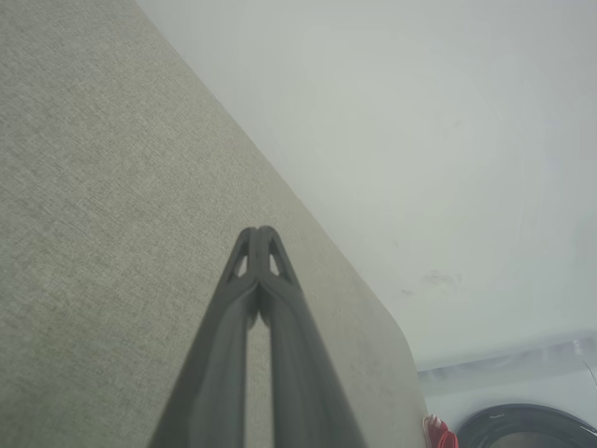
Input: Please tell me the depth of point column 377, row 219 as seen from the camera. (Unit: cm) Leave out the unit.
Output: 77.0
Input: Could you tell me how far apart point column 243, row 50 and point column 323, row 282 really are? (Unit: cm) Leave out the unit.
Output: 42.9
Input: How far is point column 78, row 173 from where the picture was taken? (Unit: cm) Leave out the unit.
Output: 17.8
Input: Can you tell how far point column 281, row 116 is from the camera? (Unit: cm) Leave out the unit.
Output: 60.7
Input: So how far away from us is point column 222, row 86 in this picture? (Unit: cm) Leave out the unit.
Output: 57.1
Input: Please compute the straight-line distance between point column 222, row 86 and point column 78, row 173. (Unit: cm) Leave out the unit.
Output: 45.8
